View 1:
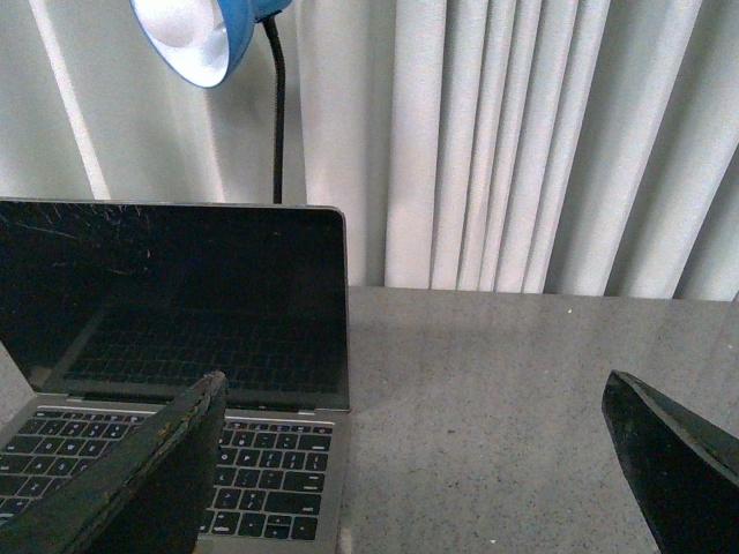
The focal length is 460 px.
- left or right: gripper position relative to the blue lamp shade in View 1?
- Right
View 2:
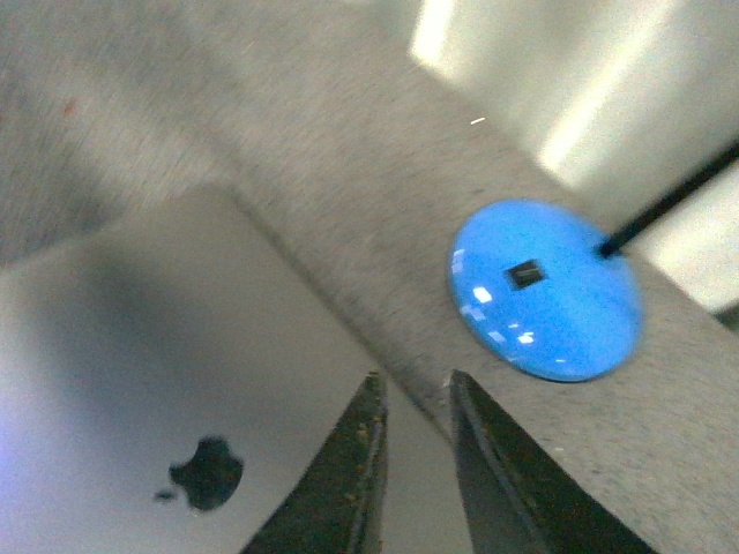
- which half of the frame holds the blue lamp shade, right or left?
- Right
